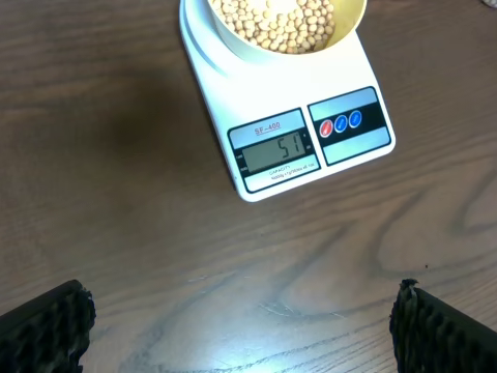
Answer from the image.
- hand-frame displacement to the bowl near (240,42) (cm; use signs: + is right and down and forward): (-0.4, -6.0, +17.4)
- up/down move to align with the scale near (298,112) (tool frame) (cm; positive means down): -0.4
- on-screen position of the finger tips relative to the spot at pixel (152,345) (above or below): above
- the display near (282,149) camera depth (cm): 27.9
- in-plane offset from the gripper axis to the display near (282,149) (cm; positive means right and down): (+2.9, +2.3)
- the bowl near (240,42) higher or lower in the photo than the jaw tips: higher
